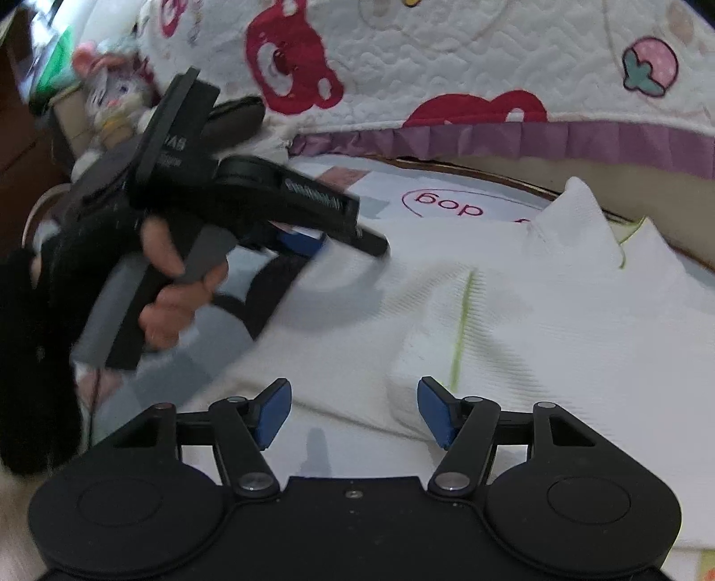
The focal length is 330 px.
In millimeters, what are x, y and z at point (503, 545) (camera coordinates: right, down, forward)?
(24, 38, 40)

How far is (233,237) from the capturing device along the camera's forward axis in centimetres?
20.1

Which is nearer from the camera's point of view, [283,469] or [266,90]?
[283,469]

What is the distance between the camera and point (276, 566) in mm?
37

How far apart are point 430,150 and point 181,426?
44.2cm

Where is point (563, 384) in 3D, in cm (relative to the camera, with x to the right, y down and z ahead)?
(12.8, 4.6, 17.3)

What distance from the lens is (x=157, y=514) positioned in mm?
42

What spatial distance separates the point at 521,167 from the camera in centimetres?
34.7

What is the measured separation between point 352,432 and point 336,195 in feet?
0.437

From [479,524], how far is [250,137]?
55.0 cm

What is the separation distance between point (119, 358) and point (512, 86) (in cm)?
44.3

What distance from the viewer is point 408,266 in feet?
0.881

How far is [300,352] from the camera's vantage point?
0.235m

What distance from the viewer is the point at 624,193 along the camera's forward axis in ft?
0.889

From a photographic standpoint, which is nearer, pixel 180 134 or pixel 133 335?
pixel 180 134

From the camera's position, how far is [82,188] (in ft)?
1.113

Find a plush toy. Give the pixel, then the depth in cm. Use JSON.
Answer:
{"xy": [112, 98], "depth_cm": 57.4}

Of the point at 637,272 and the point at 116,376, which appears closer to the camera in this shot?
the point at 637,272

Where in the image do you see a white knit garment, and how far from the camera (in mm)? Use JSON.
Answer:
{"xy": [514, 313], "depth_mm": 217}

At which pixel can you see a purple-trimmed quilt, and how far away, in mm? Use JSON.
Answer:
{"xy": [492, 67], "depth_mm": 282}
